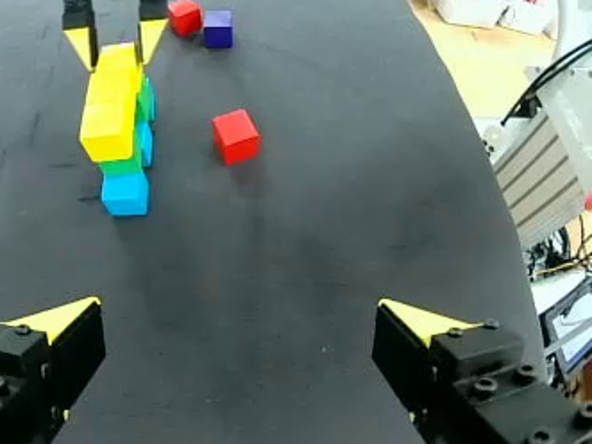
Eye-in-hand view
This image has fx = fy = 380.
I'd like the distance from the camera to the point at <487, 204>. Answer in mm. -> Approximately 333 millimetres.
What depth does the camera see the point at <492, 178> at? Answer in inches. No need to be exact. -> Approximately 14 inches.
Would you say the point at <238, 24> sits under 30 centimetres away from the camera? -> Nope.
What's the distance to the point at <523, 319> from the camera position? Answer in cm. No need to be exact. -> Approximately 29 centimetres.
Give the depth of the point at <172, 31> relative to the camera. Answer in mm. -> Approximately 380 millimetres.
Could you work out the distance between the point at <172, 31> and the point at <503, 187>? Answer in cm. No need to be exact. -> Approximately 65 centimetres.
